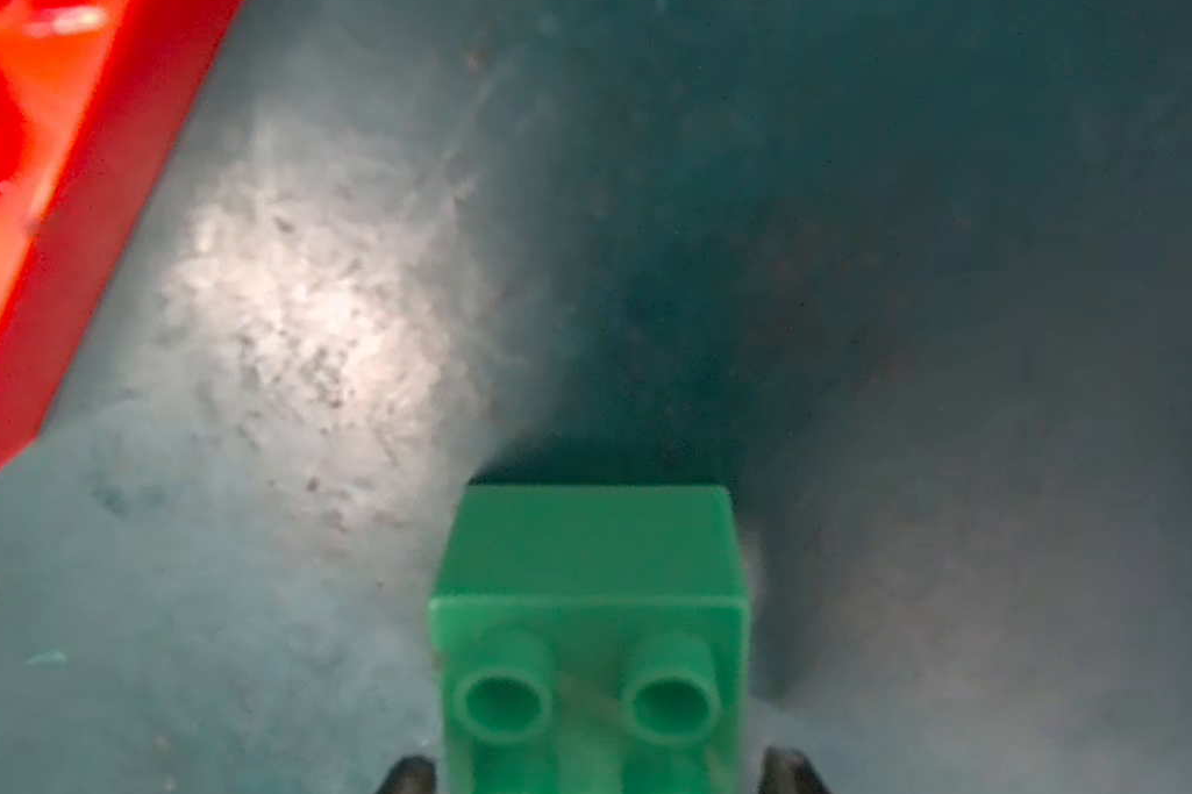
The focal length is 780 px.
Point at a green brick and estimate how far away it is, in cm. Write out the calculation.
Location: (589, 602)
Opposite edges: (446, 767), (739, 768)
Apparent size = sqrt((739 - 446)^2 + (768 - 767)^2) = 293 px
Real size ≈ 3.1 cm
Depth = focal length * real size / apparent size = 780 * 3.1 / 293 = 8.3 cm
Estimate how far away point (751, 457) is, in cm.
9.5
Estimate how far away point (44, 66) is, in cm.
6.0
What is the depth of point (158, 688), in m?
0.113
